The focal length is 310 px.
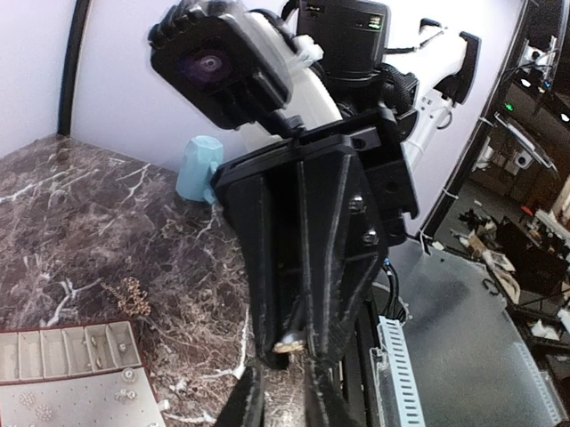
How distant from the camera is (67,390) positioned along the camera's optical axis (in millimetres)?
190

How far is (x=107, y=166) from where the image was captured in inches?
22.39

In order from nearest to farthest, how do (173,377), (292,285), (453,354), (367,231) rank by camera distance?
(292,285) → (367,231) → (173,377) → (453,354)

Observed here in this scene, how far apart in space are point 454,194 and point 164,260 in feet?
2.196

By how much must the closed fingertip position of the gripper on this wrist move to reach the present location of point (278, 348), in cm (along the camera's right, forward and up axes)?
(-0.2, 0.1, 1.0)

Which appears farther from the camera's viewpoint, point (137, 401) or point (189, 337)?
point (189, 337)

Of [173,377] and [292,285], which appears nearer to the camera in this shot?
[292,285]

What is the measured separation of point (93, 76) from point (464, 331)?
101.5cm

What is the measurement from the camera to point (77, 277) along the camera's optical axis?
32.4cm

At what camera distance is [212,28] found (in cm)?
8.2

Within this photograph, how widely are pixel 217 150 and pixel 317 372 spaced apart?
50.5 cm

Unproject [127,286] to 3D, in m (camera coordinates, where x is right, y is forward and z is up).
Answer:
(-0.188, 0.346, -0.090)

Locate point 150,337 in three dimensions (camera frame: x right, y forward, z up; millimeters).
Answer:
(-140, 299, -136)

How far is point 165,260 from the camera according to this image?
41.2 centimetres

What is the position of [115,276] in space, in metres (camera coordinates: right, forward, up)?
(-0.210, 0.353, -0.079)

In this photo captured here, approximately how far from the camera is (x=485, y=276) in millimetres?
705

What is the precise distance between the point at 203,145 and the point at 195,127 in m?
0.165

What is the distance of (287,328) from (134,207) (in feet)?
1.522

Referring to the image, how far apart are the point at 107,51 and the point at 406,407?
2.994 feet

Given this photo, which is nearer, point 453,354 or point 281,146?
point 281,146

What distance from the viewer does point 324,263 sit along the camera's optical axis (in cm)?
10.0

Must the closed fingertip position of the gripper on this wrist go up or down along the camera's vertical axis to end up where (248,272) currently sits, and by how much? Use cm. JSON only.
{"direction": "up", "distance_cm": 3.3}

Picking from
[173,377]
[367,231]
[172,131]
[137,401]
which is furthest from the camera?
[172,131]

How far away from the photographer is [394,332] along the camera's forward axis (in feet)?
1.391

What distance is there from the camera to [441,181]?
676 mm

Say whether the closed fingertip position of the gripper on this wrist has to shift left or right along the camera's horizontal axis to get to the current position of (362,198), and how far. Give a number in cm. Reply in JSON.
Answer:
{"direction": "right", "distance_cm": 3.4}

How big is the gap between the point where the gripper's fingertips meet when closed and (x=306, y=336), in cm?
1.6
